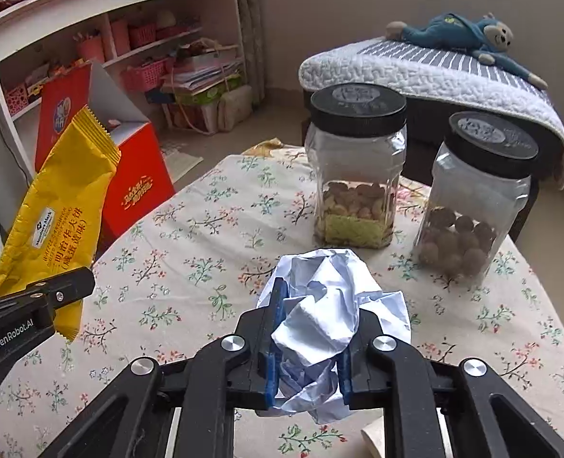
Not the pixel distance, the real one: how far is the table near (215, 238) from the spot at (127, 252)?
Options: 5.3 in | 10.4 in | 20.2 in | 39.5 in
5.3 in
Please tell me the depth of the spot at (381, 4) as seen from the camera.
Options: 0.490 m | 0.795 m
0.795 m
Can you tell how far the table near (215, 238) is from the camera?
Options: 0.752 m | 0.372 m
0.372 m
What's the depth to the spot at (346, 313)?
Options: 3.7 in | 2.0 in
3.7 in
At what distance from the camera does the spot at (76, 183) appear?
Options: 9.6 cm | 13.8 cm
13.8 cm
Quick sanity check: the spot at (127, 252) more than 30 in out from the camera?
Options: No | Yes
No
